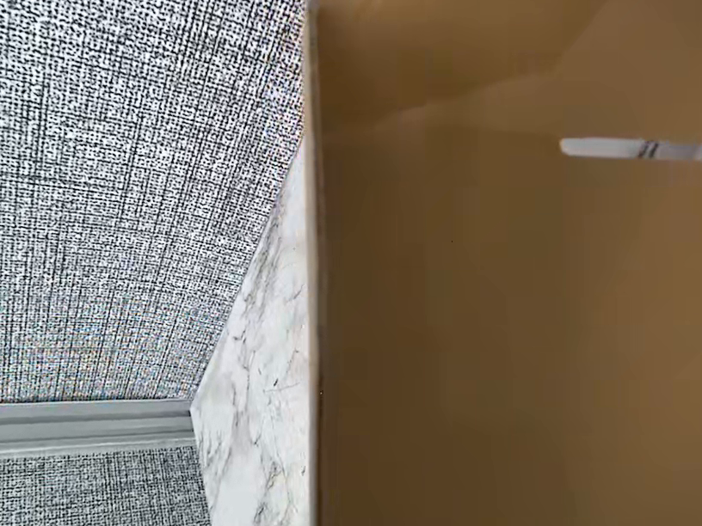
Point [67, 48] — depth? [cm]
39 cm

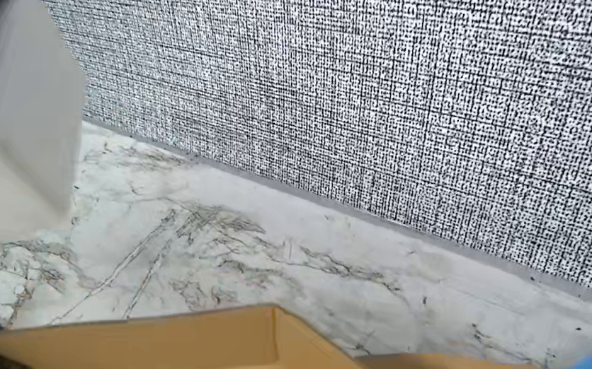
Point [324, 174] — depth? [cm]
53 cm

